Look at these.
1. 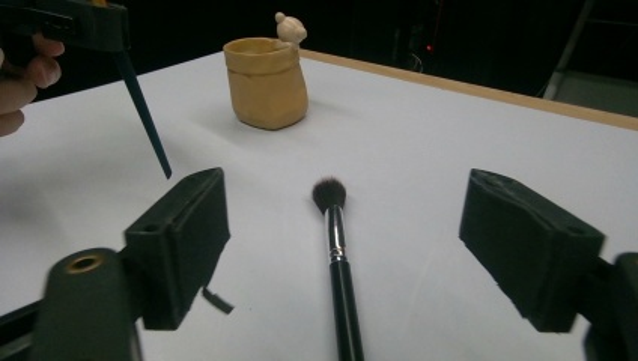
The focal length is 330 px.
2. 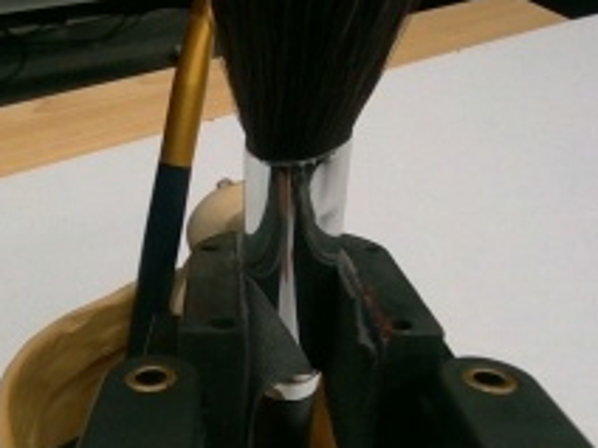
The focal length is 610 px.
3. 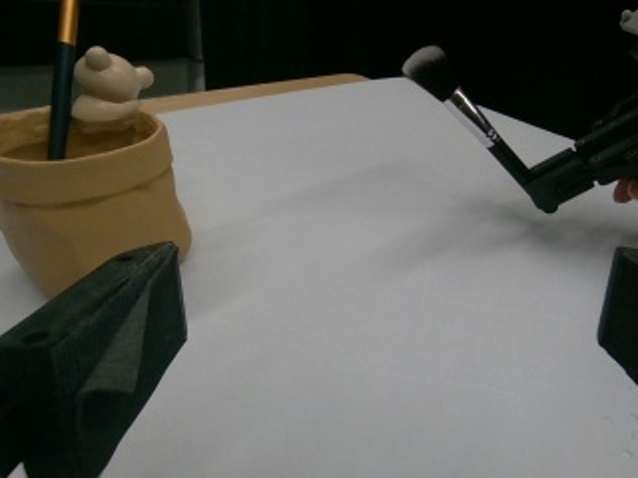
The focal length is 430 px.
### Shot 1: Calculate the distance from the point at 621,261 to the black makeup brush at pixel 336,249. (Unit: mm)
Approximately 143 mm

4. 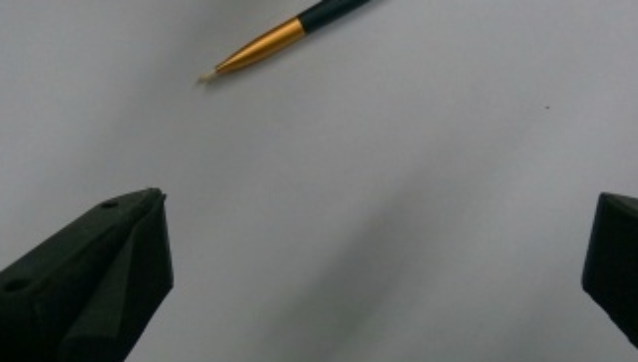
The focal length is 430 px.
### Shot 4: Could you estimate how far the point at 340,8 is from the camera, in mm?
Approximately 156 mm

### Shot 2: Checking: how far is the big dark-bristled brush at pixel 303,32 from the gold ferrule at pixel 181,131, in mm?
Approximately 54 mm

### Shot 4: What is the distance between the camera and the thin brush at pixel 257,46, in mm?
Approximately 157 mm

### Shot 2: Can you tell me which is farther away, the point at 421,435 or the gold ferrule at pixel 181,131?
The gold ferrule at pixel 181,131

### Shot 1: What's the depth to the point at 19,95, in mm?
Approximately 223 mm

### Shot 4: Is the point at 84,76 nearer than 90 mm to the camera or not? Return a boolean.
False

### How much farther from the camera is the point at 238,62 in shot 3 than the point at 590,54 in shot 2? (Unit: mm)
1624 mm

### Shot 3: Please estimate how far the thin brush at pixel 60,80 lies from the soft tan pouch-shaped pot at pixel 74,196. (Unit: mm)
Approximately 68 mm

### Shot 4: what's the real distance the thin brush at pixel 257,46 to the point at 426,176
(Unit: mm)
Approximately 78 mm

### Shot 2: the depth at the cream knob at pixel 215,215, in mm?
Approximately 111 mm

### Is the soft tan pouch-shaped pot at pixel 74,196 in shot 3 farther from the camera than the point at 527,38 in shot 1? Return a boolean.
False

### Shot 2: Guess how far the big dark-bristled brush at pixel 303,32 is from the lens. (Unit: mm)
Approximately 70 mm

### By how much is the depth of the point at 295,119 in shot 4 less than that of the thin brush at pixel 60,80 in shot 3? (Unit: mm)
51 mm

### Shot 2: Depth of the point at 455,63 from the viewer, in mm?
Approximately 434 mm

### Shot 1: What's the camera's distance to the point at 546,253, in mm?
Approximately 66 mm

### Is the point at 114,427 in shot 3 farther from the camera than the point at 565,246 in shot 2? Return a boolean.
False

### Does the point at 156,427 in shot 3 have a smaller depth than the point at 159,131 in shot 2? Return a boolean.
True

